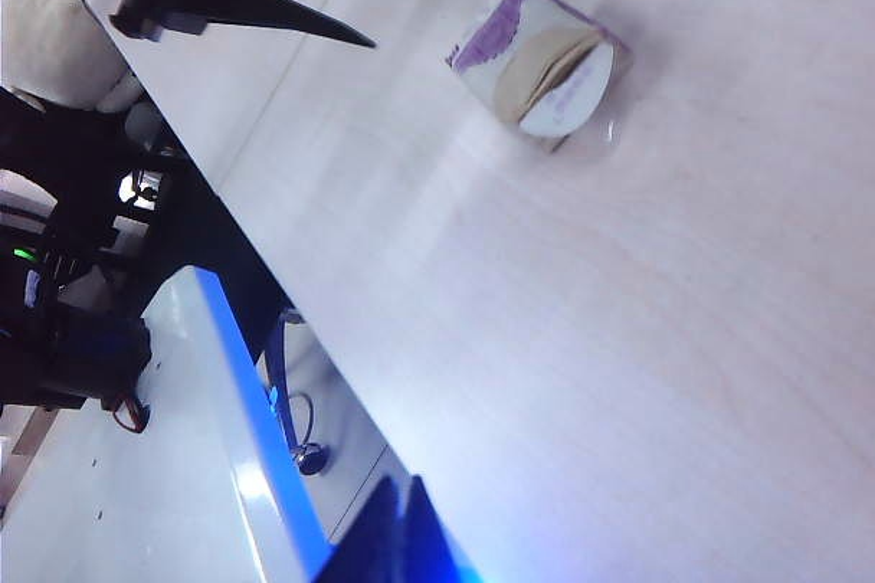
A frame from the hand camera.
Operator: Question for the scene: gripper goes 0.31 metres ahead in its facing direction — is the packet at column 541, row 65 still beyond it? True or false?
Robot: false
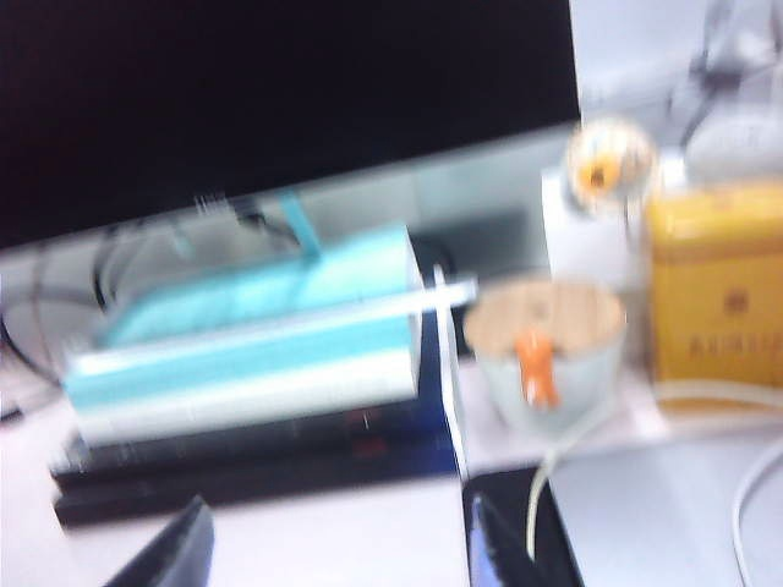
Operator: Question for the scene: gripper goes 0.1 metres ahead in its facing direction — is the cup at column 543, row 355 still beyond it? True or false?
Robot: true
